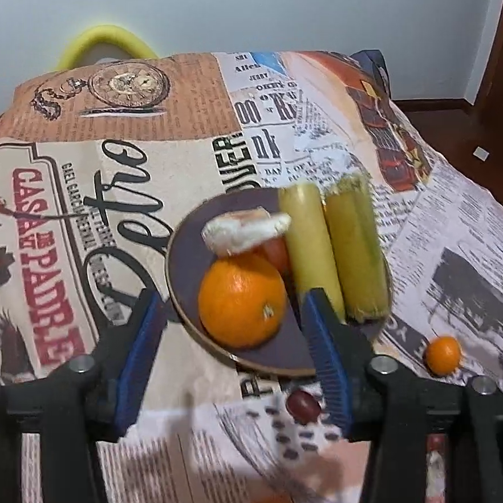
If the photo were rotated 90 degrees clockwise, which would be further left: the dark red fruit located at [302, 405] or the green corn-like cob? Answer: the dark red fruit
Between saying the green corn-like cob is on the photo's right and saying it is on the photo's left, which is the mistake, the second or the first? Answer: the second
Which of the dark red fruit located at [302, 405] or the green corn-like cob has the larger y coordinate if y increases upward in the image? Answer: the green corn-like cob
